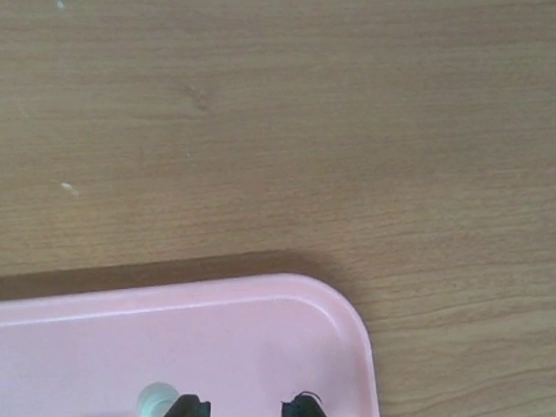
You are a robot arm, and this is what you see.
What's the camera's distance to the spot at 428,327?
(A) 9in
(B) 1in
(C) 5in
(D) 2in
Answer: (A) 9in
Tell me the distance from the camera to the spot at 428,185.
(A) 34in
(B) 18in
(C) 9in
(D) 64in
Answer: (C) 9in
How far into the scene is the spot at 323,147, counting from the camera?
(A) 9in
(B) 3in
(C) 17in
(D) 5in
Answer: (A) 9in
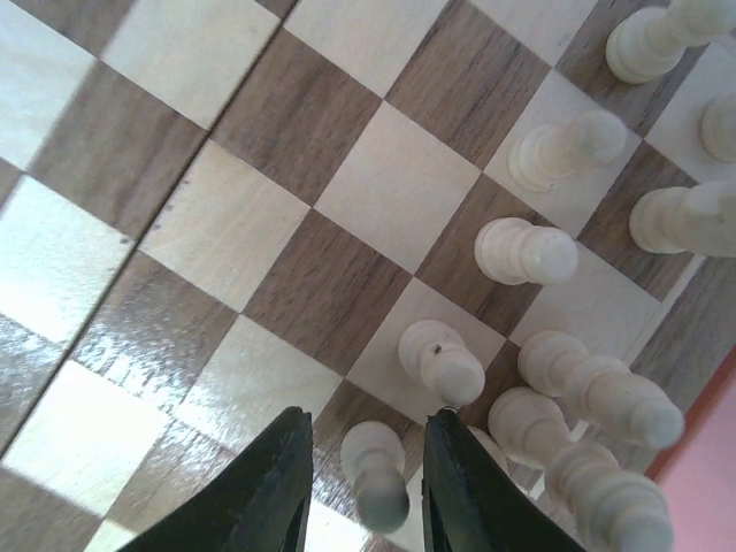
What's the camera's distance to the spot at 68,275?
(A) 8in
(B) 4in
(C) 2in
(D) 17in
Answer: (B) 4in
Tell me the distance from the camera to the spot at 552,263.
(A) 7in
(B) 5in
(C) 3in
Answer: (C) 3in
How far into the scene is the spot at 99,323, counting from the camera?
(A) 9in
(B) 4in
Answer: (B) 4in
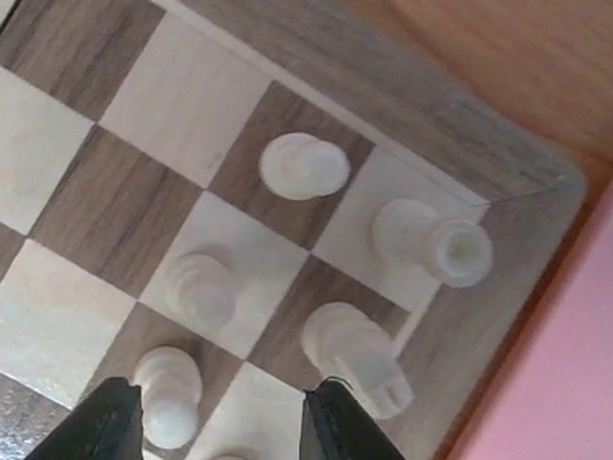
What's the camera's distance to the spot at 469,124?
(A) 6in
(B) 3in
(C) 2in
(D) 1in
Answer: (A) 6in
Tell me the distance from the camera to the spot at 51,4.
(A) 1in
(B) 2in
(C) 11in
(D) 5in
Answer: (D) 5in
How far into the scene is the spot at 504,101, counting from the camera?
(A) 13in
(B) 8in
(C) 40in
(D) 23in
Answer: (B) 8in
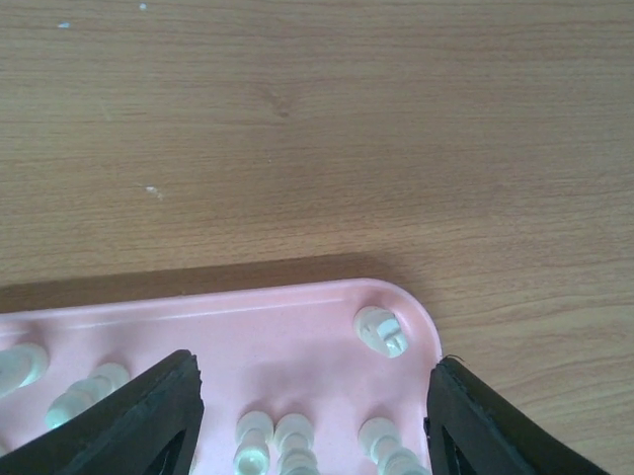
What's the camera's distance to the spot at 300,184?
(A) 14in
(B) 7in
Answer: (B) 7in
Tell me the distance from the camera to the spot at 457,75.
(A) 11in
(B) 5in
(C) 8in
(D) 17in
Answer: (C) 8in
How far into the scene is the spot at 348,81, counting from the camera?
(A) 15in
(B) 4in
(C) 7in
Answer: (C) 7in
